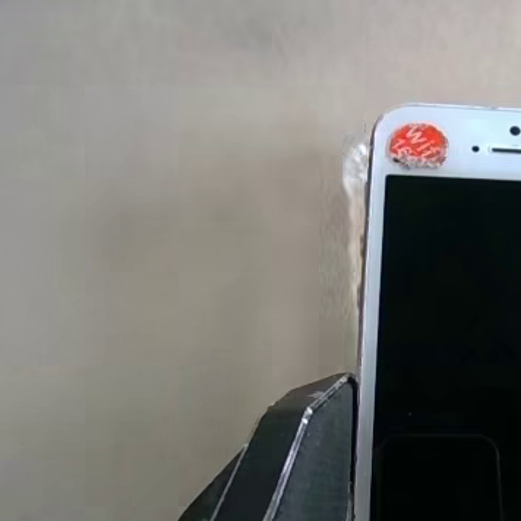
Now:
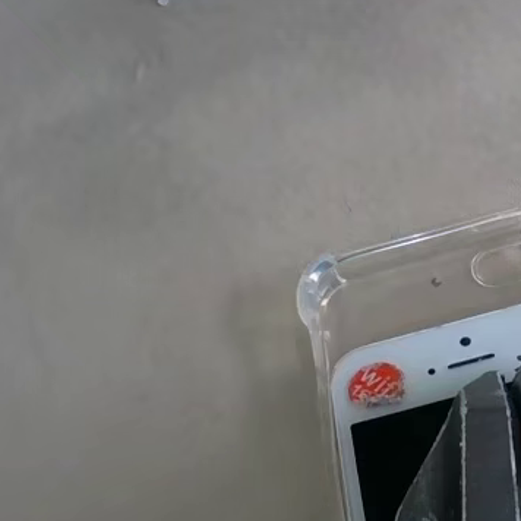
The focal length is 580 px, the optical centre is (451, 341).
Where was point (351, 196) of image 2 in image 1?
hidden
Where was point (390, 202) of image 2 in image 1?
hidden
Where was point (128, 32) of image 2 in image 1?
out of view
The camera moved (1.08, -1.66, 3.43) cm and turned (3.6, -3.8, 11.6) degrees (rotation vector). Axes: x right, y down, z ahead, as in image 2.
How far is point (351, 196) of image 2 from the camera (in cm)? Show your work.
In image 1: hidden, so can't triangulate
Estimated depth ≈ 13.4 cm
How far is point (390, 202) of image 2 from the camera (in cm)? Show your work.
In image 1: hidden, so can't triangulate
Estimated depth ≈ 13.2 cm
